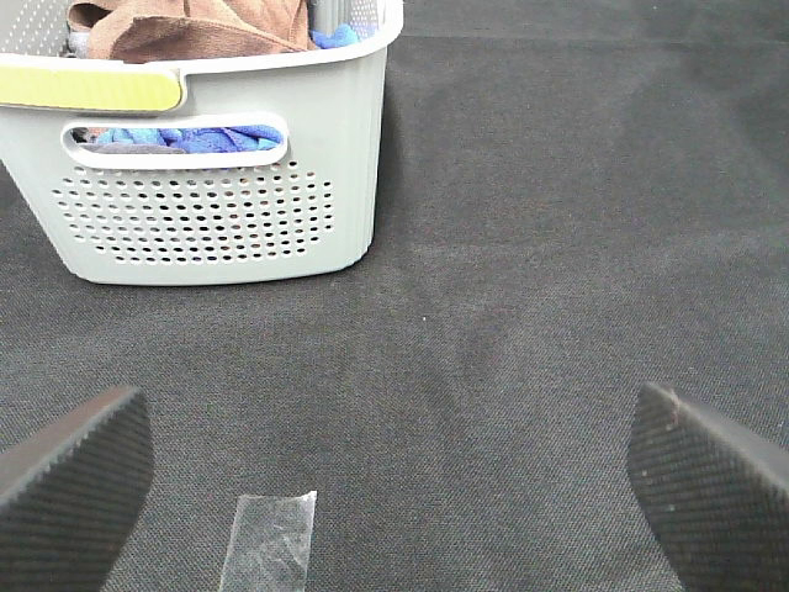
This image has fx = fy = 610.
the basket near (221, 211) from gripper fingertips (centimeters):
29.6
